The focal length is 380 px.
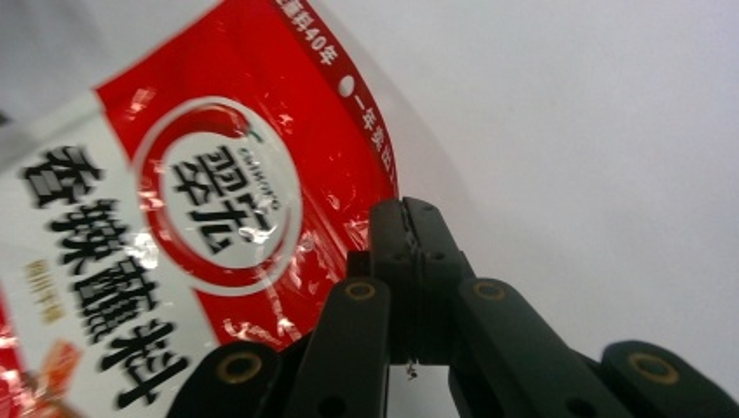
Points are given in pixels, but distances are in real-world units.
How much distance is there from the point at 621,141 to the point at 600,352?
0.083 meters

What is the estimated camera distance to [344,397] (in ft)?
0.160

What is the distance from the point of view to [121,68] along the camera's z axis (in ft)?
0.587

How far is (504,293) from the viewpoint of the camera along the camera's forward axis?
73 mm

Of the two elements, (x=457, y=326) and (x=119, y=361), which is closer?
(x=457, y=326)

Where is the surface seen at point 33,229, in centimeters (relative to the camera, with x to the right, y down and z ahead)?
(-13.2, 0.8, 14.8)

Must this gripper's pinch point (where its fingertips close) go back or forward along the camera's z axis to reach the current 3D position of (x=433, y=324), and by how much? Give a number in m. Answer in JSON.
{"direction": "back", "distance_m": 0.033}

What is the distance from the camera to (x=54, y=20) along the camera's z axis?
19.0 centimetres

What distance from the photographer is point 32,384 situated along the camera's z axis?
130 millimetres

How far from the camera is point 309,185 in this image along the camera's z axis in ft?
0.484

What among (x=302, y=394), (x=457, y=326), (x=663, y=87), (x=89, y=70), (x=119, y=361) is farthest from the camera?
(x=89, y=70)

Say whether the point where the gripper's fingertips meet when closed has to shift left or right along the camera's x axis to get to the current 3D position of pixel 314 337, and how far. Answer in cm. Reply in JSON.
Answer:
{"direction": "left", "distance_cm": 1.8}

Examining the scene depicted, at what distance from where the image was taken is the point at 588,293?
0.455 ft

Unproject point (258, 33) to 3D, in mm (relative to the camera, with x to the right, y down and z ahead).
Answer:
(-49, -77, 167)

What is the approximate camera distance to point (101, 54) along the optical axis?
0.597 ft

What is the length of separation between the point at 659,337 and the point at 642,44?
0.395 feet

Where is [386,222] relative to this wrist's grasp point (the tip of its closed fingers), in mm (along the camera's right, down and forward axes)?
(-4, -3, -11)

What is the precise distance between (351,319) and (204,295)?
0.321 ft

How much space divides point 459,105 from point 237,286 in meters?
0.116

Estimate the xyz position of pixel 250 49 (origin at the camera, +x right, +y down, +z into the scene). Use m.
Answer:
(-0.052, -0.070, 0.165)

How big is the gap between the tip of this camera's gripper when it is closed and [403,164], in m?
0.050

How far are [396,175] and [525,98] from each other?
6.4 cm

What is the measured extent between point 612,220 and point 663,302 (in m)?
0.033

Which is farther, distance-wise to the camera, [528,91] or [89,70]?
[89,70]

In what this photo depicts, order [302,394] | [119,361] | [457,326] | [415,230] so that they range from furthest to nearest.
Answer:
[119,361], [415,230], [457,326], [302,394]

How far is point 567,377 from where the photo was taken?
5.1 centimetres
